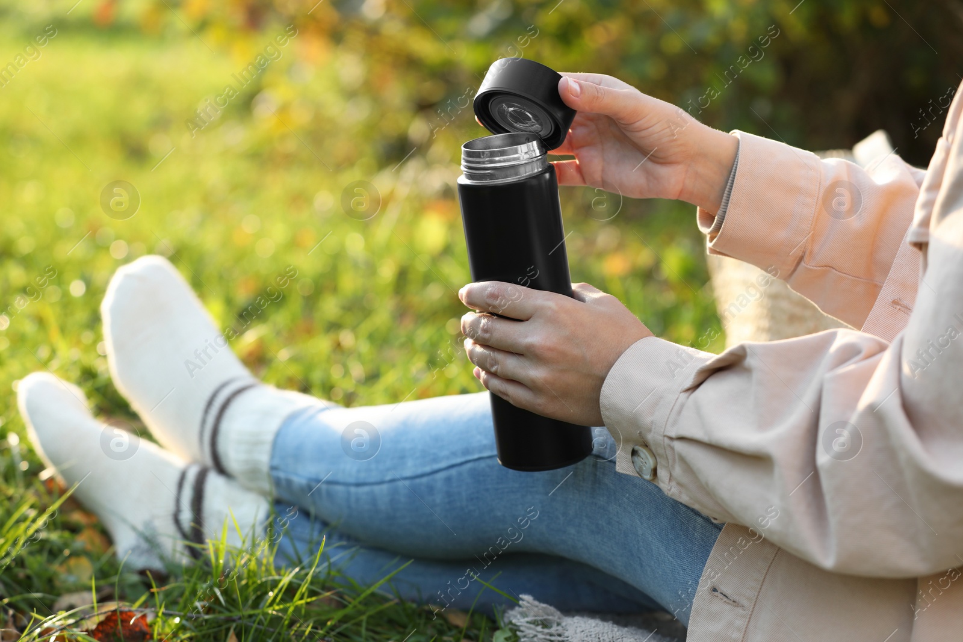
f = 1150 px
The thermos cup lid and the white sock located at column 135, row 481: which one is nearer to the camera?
The thermos cup lid.

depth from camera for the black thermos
Roughly 73.8 centimetres.

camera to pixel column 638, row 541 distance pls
Roughly 78.3 centimetres.

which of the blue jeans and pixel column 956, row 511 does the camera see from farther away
The blue jeans.

